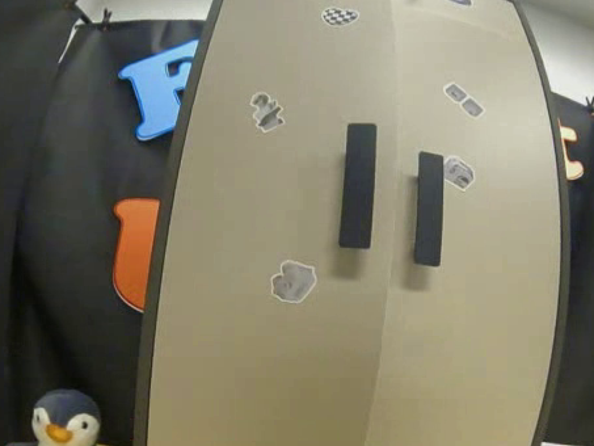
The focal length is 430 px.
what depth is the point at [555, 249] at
44.3 cm

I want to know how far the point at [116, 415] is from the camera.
87.6 cm

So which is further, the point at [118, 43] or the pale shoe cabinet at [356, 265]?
the point at [118, 43]

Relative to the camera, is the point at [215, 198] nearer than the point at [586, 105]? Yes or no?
yes

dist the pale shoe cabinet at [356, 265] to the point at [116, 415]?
85.7 cm

